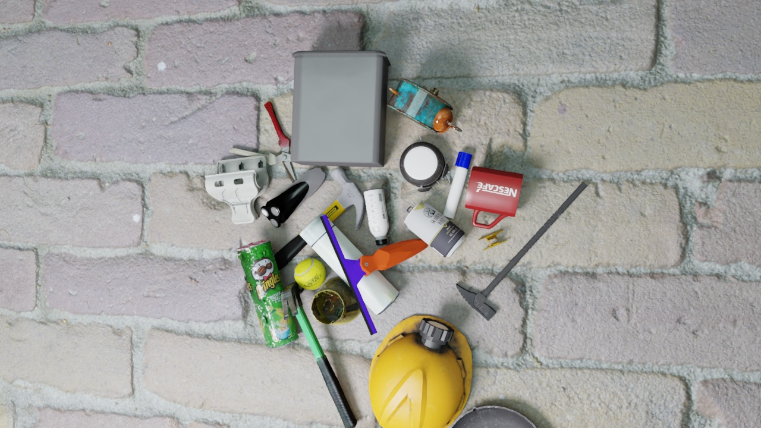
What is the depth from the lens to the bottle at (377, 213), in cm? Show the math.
Edges: (373, 189), (382, 245)
Real size parallel to the image plane ~ 11.8 cm
Apparent size = sqrt((382 - 373)**2 + (245 - 189)**2) = 57 px
Focal length ~ 550 px
Distance from the camera = focal length * real size / apparent size = 550 * 11.8 / 57 = 113.9 cm
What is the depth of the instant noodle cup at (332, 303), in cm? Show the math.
Edges: (311, 305), (359, 305)
Real size parallel to the image plane ~ 9.7 cm
Apparent size = 359 - 311 = 48 px
Distance from the camera = focal length * real size / apparent size = 550 * 9.7 / 48 = 111.1 cm
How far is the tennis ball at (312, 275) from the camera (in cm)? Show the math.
Edges: (310, 257), (310, 290)
Real size parallel to the image plane ~ 6.9 cm
Apparent size = 290 - 257 = 33 px
Distance from the camera = focal length * real size / apparent size = 550 * 6.9 / 33 = 115.0 cm
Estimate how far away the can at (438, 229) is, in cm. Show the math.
Edges: (408, 207), (458, 246)
Real size parallel to the image plane ~ 12.6 cm
Apparent size = sqrt((458 - 408)**2 + (246 - 207)**2) = 63 px
Distance from the camera = focal length * real size / apparent size = 550 * 12.6 / 63 = 110.0 cm
